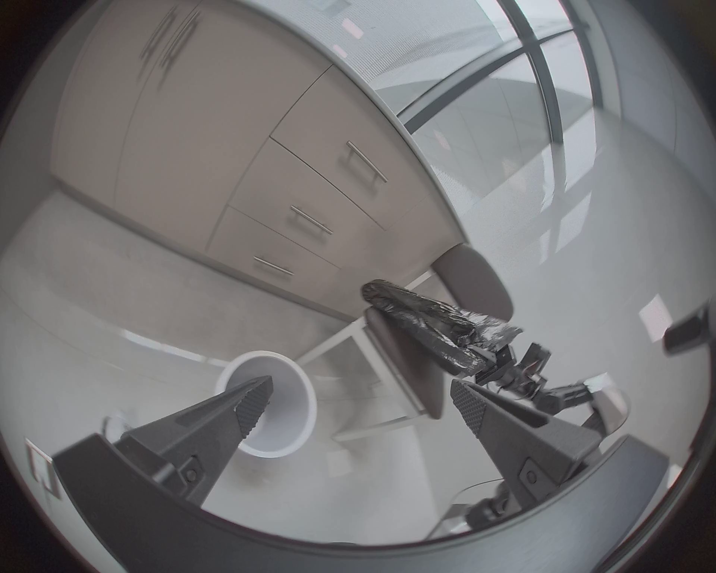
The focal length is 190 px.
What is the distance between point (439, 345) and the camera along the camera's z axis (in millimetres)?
368

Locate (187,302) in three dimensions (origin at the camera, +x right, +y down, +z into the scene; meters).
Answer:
(-0.575, 0.053, 0.520)

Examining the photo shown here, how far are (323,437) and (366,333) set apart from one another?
47.8cm

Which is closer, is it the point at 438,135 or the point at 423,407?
the point at 423,407

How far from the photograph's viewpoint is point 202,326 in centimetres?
52.3

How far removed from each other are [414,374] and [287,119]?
2.250 ft

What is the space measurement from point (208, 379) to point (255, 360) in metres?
0.236

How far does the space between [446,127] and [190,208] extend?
1319mm

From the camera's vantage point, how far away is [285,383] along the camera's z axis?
47.0 cm

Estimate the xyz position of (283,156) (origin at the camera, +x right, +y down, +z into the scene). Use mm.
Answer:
(-182, -320, 401)

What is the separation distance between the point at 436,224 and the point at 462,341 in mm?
457

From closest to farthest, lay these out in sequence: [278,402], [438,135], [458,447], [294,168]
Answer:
[294,168], [278,402], [458,447], [438,135]

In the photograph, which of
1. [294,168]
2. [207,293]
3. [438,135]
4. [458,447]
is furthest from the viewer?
[438,135]

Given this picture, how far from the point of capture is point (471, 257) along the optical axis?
2.240 ft

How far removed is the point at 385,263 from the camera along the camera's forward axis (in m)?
0.769

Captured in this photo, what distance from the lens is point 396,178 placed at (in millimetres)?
504

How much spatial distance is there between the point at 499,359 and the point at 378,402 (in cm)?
80.4

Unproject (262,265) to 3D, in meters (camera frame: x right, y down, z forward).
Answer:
(-0.342, -0.078, 0.647)

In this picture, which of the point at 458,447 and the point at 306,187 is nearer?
the point at 306,187

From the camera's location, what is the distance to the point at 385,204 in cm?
56.3

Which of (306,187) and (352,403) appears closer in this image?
(306,187)

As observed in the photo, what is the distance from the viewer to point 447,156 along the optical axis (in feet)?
3.256

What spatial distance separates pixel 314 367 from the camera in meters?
0.792
